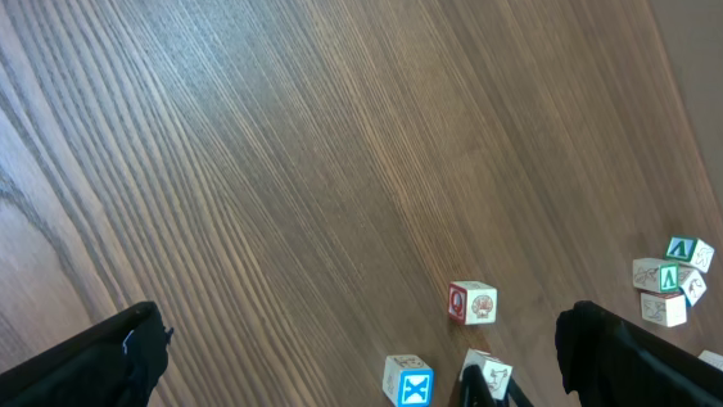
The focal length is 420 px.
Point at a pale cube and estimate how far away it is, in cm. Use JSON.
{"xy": [663, 306], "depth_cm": 43.9}
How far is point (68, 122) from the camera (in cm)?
27.8
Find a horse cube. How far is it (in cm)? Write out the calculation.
Position in the image: (474, 297)
Edge pixels: (450, 303), (496, 303)
Apparent size = 496 − 450 = 46 px
Real size ≈ 3.9 cm
Distance from the camera = focal length × real size / apparent size = 420 × 3.9 / 46 = 35.6 cm
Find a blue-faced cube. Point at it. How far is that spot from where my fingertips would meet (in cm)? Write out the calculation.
Where the fingertips would meet: at (363, 324), depth ≈ 9.5 cm
Blue-faced cube: at (409, 380), depth ≈ 32.9 cm
Forward = object depth − fingertip depth = 32.9 − 9.5 = 23.4 cm
Right of the fingertips ≈ 3.4 cm
Down from the fingertips ≈ 12.8 cm
Total distance = √(forward² + right² + down²) = √(23.4² + 3.4² + 12.8²) = 26.9 cm
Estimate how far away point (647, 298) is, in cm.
45.4
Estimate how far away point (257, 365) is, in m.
0.318
